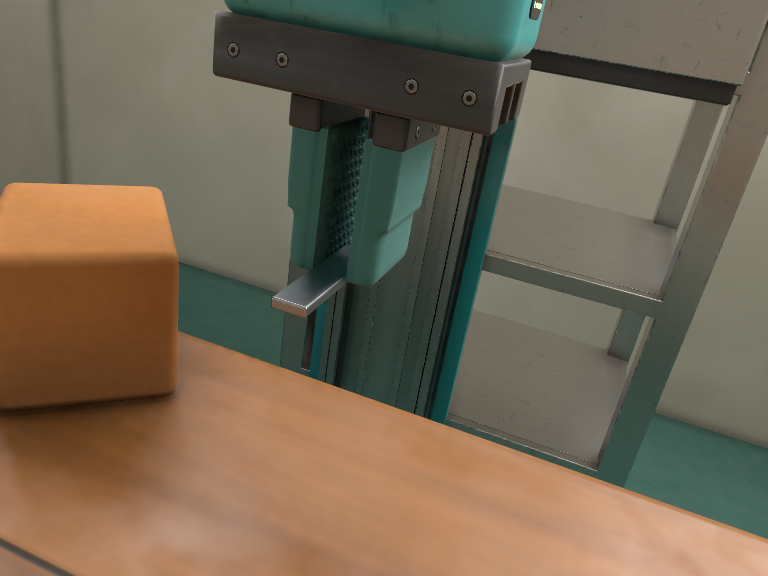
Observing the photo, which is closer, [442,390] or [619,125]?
[442,390]

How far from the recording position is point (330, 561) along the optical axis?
0.679 feet

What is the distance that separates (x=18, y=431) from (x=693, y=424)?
1.796m

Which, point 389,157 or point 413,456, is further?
point 413,456

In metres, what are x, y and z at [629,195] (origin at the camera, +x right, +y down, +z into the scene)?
(0.618, -0.233, 1.553)

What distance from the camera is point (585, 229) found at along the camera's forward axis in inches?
37.22

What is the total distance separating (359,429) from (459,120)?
148 mm

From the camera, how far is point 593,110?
151.4cm

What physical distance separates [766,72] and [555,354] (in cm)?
60.8

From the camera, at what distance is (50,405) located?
0.826 feet

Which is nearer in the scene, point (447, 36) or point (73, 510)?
point (447, 36)

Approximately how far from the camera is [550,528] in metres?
0.236

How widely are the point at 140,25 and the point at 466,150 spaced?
5.161 feet

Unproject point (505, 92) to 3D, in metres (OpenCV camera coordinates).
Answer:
(0.039, -0.062, 0.196)

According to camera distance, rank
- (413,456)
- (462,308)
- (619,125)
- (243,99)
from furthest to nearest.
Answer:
(243,99) > (619,125) > (462,308) > (413,456)

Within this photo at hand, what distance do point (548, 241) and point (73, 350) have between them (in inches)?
28.35

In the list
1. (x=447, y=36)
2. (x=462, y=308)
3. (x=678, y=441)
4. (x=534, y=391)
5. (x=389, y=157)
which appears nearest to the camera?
(x=447, y=36)

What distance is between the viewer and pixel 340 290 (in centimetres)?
84.0

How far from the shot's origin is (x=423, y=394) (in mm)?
851

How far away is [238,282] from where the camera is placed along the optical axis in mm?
2073

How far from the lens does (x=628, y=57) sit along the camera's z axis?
595 millimetres

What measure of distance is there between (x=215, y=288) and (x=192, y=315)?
197 millimetres

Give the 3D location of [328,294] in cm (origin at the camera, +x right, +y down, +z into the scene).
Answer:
(-1.9, 0.2, 20.9)
